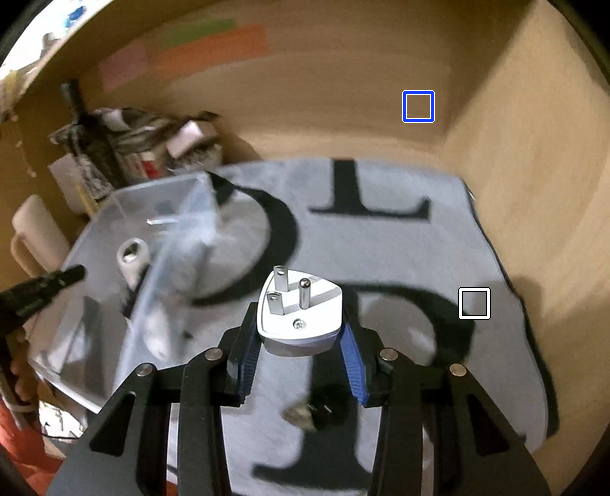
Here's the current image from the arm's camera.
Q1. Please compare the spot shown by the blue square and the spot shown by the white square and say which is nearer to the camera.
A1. spot shown by the white square

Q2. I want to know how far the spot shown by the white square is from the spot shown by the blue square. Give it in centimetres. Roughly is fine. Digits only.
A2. 33

